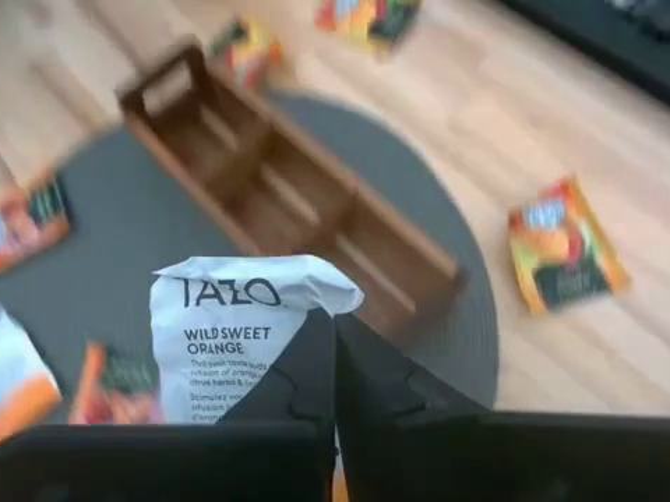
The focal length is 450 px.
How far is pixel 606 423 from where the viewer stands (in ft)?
0.125

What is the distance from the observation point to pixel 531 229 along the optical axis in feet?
0.951

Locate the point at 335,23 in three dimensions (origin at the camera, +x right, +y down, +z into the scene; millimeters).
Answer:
(0, -191, 380)

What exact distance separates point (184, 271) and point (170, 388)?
3.2cm

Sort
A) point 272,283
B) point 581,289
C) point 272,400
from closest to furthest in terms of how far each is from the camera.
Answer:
1. point 272,400
2. point 272,283
3. point 581,289

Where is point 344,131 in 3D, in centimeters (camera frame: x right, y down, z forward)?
(0.6, -8.9, 34.2)

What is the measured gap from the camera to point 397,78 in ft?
1.175

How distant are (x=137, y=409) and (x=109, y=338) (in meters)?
0.054

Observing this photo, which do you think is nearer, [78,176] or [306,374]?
[306,374]

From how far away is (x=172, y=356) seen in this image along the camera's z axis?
0.118 m

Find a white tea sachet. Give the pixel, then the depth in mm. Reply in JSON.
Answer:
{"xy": [243, 342], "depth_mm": 117}

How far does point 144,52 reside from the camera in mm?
390

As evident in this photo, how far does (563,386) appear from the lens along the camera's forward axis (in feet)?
0.883

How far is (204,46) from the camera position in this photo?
0.386m

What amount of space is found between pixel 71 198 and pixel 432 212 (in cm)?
27.2

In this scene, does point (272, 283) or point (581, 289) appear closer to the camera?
point (272, 283)

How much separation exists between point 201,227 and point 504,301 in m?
0.208

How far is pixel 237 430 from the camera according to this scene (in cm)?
3.5
